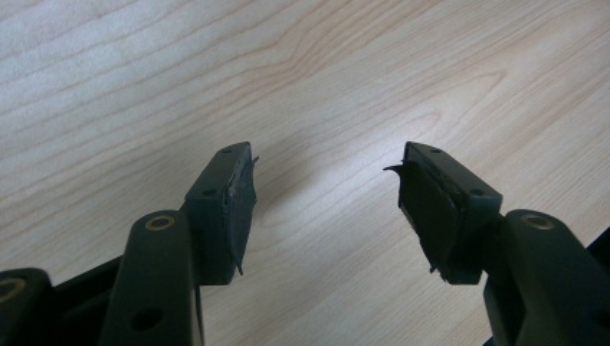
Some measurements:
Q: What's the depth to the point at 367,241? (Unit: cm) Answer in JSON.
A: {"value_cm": 15.1}
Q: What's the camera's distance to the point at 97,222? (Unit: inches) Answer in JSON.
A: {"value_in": 4.6}
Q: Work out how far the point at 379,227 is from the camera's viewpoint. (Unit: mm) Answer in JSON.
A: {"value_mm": 153}
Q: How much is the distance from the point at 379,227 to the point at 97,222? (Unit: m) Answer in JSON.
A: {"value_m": 0.120}
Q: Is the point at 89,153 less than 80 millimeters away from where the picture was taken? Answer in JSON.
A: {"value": false}
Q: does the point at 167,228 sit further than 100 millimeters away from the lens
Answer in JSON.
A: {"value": false}
